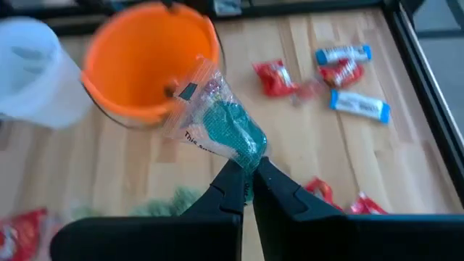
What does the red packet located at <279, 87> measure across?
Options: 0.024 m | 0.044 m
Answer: 0.044 m
